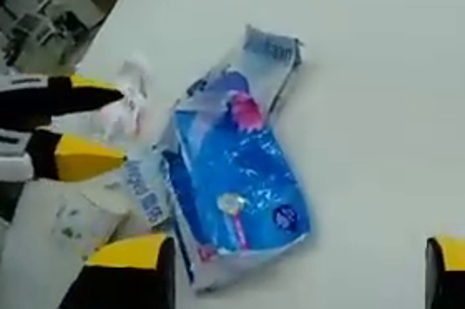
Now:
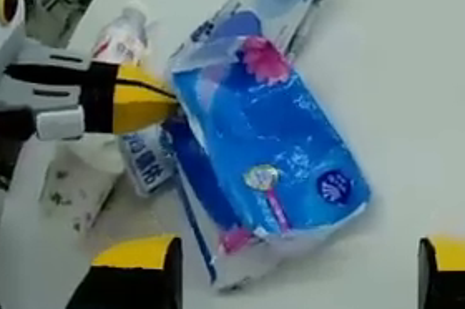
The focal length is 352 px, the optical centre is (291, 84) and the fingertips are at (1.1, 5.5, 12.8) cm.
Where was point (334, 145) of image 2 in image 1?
[290, 184]
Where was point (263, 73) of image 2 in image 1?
[244, 123]
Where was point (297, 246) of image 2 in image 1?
[253, 262]
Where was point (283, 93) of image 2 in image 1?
[257, 140]
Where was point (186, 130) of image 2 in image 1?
[180, 160]
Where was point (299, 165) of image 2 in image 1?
[262, 197]
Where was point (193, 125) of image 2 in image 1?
[184, 156]
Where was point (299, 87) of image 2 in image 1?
[270, 136]
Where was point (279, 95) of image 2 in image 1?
[255, 141]
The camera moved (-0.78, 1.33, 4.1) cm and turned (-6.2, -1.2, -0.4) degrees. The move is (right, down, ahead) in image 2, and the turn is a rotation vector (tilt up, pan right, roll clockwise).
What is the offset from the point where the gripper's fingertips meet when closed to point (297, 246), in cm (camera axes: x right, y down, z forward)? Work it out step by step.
In image 1: (253, 262)
Lens distortion: too large to triangulate
Depth ~ 16.4 cm
Right of the camera ~ 0.3 cm
Down from the camera ~ 8.2 cm
From the fingertips = (right, down, depth) - fingertips = (0.3, 8.2, 16.4) - (1.1, 5.5, 12.8) = (-0.8, 2.7, 3.6) cm
If I closed now, would that point be between the fingertips? no
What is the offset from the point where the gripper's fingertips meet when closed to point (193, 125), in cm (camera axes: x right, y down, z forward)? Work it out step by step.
In image 1: (184, 156)
Lens distortion: small
Corrected for the turn = (184, 156) rotated by (6.2, 1.2, 0.4) degrees = (193, 116)
Disparity in y = 116 - 125 = -9 px, too small to triangulate
Depth ~ 20.0 cm
Right of the camera ~ -5.8 cm
Down from the camera ~ 2.4 cm
From the fingertips = (right, down, depth) - fingertips = (-5.8, 2.4, 20.0) - (1.1, 5.5, 12.8) = (-6.9, -3.1, 7.2) cm
If I closed now, would that point be between the fingertips? no
